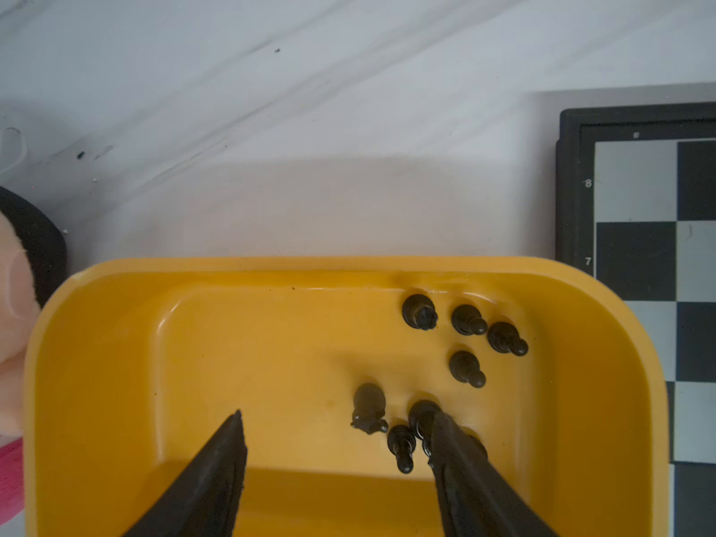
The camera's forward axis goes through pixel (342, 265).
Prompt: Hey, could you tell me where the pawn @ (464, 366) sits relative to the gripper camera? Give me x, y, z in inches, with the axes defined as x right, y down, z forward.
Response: (2.6, 2.0, 6.2)

